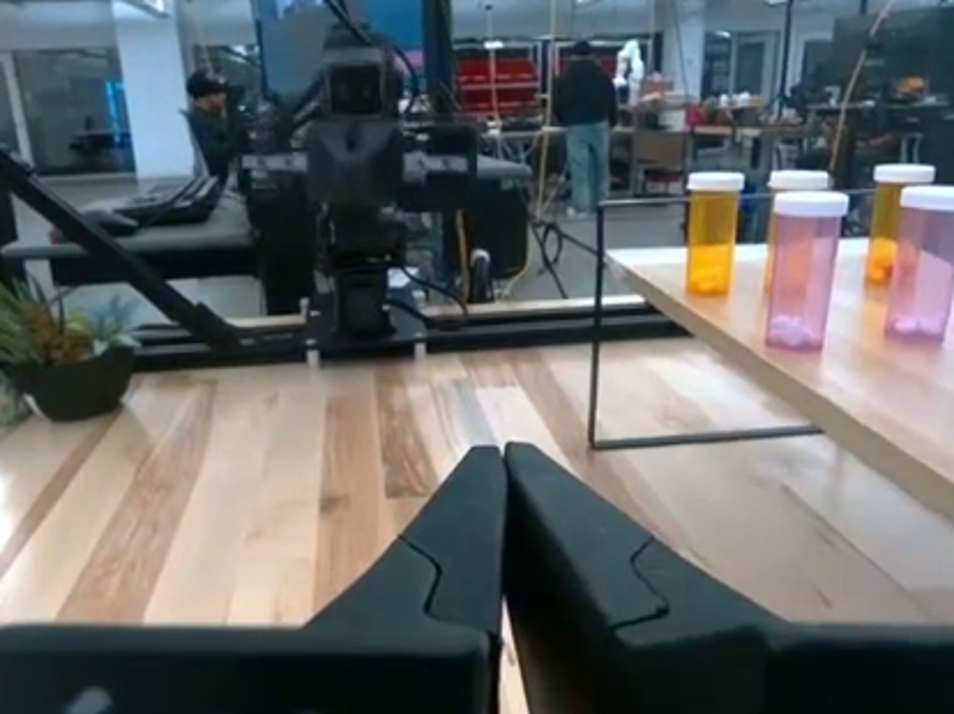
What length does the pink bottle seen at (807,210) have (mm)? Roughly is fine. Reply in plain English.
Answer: Measured end to end, the pink bottle seen at (807,210) is approximately 63 millimetres.
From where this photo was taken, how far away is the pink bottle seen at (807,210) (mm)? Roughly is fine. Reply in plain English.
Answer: The photo places the pink bottle seen at (807,210) at a depth of 288 millimetres.
